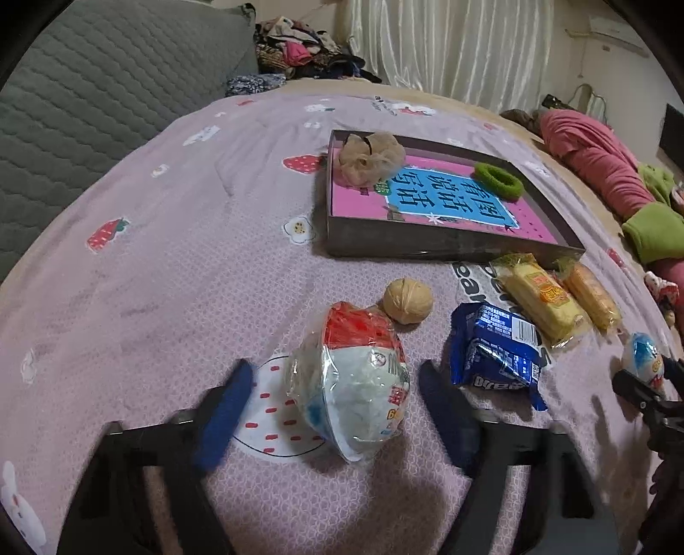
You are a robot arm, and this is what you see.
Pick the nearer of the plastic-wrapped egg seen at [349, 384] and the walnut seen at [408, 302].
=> I'd say the plastic-wrapped egg.
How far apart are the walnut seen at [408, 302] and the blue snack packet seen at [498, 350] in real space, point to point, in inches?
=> Best guess: 2.5 inches.
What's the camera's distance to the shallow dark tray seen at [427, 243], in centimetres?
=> The shallow dark tray seen at [427, 243] sits about 20.7 centimetres away.
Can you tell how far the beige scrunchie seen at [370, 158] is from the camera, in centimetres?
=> Looks like 26.5 centimetres.
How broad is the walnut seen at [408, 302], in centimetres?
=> It's about 3.3 centimetres across.
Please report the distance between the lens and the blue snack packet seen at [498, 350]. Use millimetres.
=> Roughly 128 millimetres.
